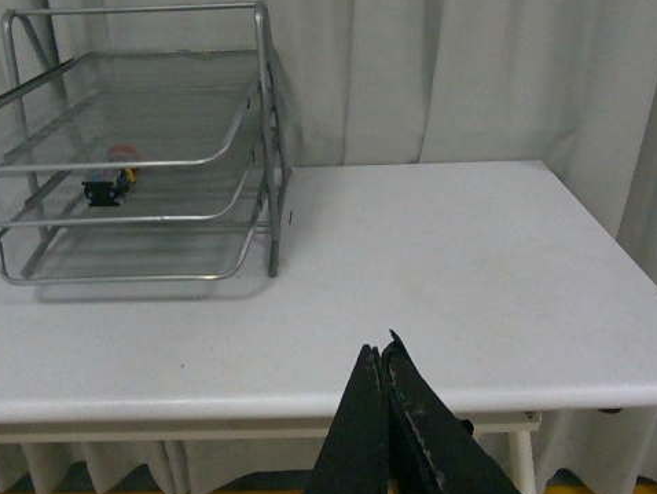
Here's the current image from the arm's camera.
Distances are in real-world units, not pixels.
Any idea how far the spot at (351, 434) is from the spot at (542, 183)? Answer in a sentence.
The distance is about 737 mm.
Between the spot at (620, 77) and the spot at (448, 431), which is at greater depth? Answer in a sentence.
The spot at (620, 77) is deeper.
How far is the spot at (351, 434) from me, looking through this camera? Tell me briefly.
Somewhere near 76 mm.
